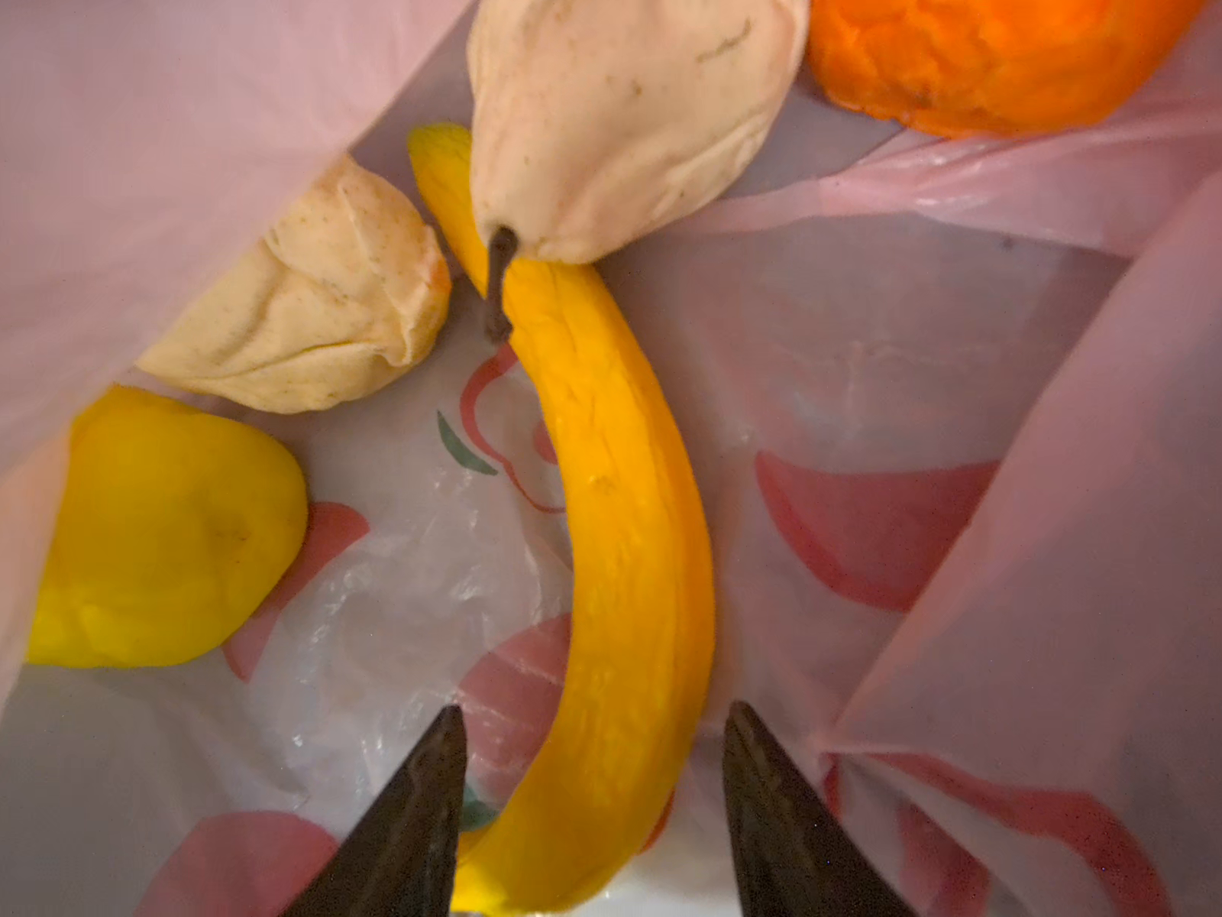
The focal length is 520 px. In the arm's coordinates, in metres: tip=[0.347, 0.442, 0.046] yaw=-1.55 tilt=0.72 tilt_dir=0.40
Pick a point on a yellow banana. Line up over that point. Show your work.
Yellow banana: pixel (619, 516)
Where the gripper would land: (588, 733)
Error right in the image ≈ 0.007 m
Error up in the image ≈ 0.038 m
Image right, in the arm's axes = (cos(yaw), sin(yaw)) = (cos(-1.55), sin(-1.55)) = (0.021, -1.000)
Image up, in the arm's axes = (-sin(yaw), cos(yaw)) = (1.000, 0.021)
Move = error right * image right + error up * image up = 0.007 * (0.021, -1.000) + 0.038 * (1.000, 0.021) = (0.038, -0.006) m
Target = tip + move = (0.347, 0.442) + (0.038, -0.006) = (0.385, 0.436) m
Distance to move = sqrt(0.038^2 + (-0.006)^2) = 0.038 m
Lined up before the move (within 0.02 m)? 0.038 >= 0.02, so no
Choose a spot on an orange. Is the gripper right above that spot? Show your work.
Orange: pixel (991, 56)
Where the gripper would land: (588, 733)
Error right in the image ≈ 0.074 m
Error up in the image ≈ 0.106 m
Image right, in the arm's axes = (cos(yaw), sin(yaw)) = (cos(-1.55), sin(-1.55)) = (0.021, -1.000)
Image up, in the arm's axes = (-sin(yaw), cos(yaw)) = (1.000, 0.021)
Move = error right * image right + error up * image up = 0.074 * (0.021, -1.000) + 0.106 * (1.000, 0.021) = (0.108, -0.072) m
Target = tip + move = (0.347, 0.442) + (0.108, -0.072) = (0.455, 0.370) m
Distance to move = sqrt(0.108^2 + (-0.072)^2) = 0.130 m
Lined up (within 0.02 m)? 0.130 >= 0.02, so no
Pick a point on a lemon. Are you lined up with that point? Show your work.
Lemon: pixel (166, 532)
Where the gripper would land: (588, 733)
Error right in the image ≈ -0.097 m
Error up in the image ≈ 0.036 m
Image right, in the arm's axes = (cos(yaw), sin(yaw)) = (cos(-1.55), sin(-1.55)) = (0.021, -1.000)
Image up, in the arm's axes = (-sin(yaw), cos(yaw)) = (1.000, 0.021)
Move = error right * image right + error up * image up = -0.097 * (0.021, -1.000) + 0.036 * (1.000, 0.021) = (0.034, 0.098) m
Target = tip + move = (0.347, 0.442) + (0.034, 0.098) = (0.381, 0.540) m
Distance to move = sqrt(0.034^2 + 0.098^2) = 0.104 m
Lined up (within 0.02 m)? 0.104 >= 0.02, so no
